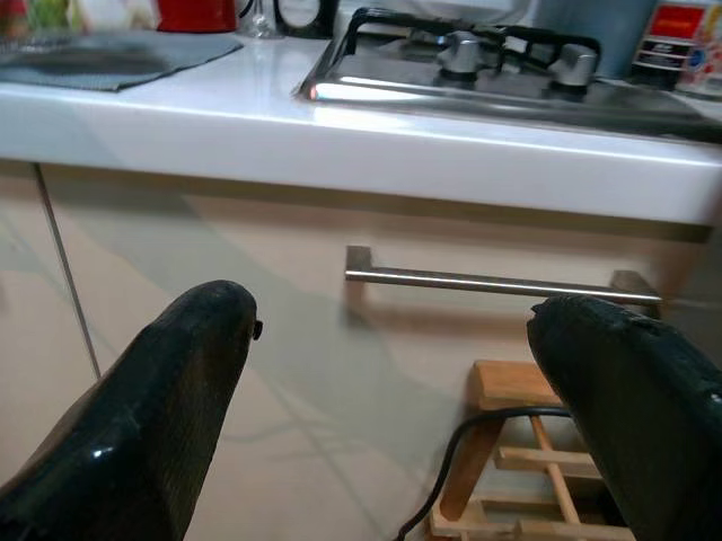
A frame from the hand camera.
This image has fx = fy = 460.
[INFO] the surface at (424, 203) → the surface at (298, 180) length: 7.7cm.
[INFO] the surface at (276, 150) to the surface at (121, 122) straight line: 8.3cm.
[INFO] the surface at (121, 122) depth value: 24.3cm.
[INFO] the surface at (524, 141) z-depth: 25.0cm.
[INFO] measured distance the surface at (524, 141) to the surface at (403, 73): 10.9cm.
